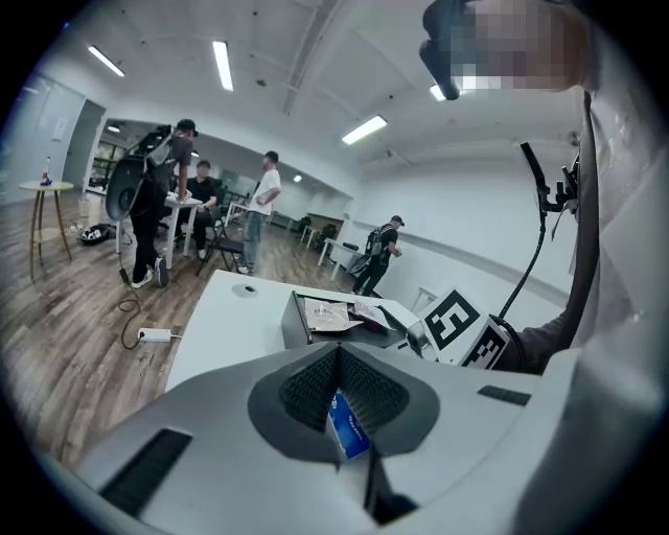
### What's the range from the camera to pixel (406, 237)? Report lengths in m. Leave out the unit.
2.977

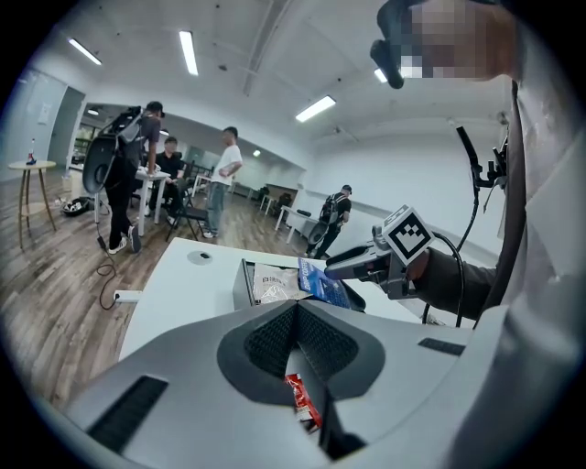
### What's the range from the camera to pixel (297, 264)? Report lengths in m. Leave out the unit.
0.516

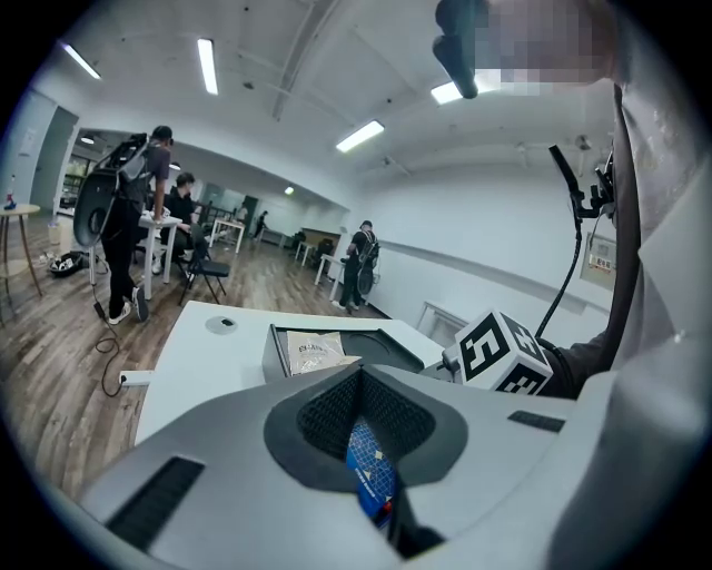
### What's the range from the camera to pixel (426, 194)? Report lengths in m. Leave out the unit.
2.804

